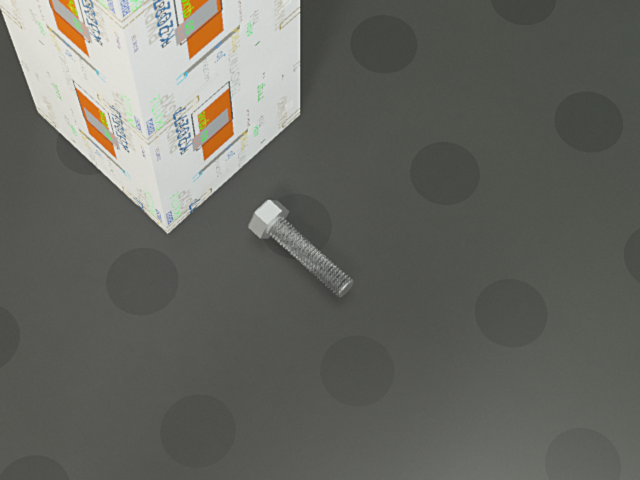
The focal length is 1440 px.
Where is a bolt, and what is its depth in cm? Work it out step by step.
Pixel: (298, 246)
Endpoints: (257, 209), (348, 290)
Apparent span = √((348 − 257)² + (290 − 209)²) = 122 px
Actual span ≈ 4.2 cm
Distance = focal length × actual span / apparent span = 1440 × 4.2 / 122 = 49.6 cm
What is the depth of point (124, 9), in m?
0.37
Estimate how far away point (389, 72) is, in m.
0.53
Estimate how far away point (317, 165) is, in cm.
51.9
